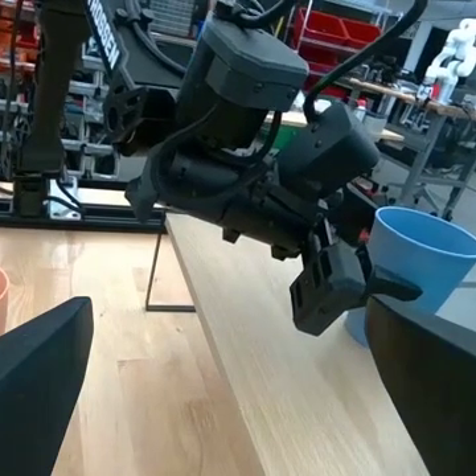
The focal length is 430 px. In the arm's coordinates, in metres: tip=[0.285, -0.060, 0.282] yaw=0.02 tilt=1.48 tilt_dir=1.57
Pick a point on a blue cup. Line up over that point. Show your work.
Blue cup: at (421, 246)
Going straight down, the gripper lands: below the picture
Gap right in the picture ~ 0.167 m
Gap up in the picture ~ 0.181 m
Picture right, in the arm's axes = (cos(yaw), sin(yaw)) = (cos(0.02), sin(0.02)) = (1.000, 0.020)
Picture up, in the arm's axes = (-sin(yaw), cos(yaw)) = (-0.020, 1.000)
Move = gap right * picture right + gap up * picture up = 0.167 * (1.000, 0.020) + 0.181 * (-0.020, 1.000) = (0.163, 0.184) m
Target = tip + move = (0.285, -0.060) + (0.163, 0.184) = (0.448, 0.124) m
Length of the move = sqrt(0.163**2 + 0.184**2) = 0.246 m
Lined up before the move (within 0.02 m)? 0.246 >= 0.02, so no
